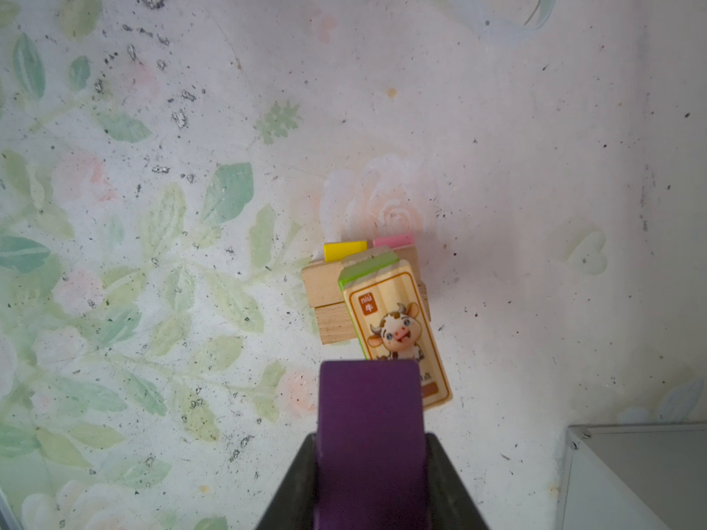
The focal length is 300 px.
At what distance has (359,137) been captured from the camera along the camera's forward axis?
0.734ft

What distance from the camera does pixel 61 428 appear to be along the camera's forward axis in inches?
10.34

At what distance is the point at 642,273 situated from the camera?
23.2cm

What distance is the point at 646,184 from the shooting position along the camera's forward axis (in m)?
0.223

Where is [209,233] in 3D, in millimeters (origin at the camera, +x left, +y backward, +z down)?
(109, -236, -21)

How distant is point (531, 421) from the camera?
253mm

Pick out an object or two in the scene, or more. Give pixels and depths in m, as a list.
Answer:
- purple block (371, 437): 0.078 m
- cow block (396, 331): 0.120 m
- case (682, 474): 0.198 m

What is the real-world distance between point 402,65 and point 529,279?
0.180 meters

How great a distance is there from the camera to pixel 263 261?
238 mm

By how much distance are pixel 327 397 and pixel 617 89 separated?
0.286 m

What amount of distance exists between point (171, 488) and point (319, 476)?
28.2 centimetres

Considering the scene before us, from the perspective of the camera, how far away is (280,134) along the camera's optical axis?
8.86 inches

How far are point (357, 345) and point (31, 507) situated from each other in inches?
12.83

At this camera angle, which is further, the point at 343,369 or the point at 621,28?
the point at 621,28

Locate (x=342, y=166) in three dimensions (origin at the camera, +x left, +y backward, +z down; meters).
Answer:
(0.008, -0.227, -0.068)

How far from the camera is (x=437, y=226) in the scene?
0.231 metres

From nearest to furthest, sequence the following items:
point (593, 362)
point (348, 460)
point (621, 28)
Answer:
point (348, 460) → point (621, 28) → point (593, 362)

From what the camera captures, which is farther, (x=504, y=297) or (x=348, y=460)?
(x=504, y=297)
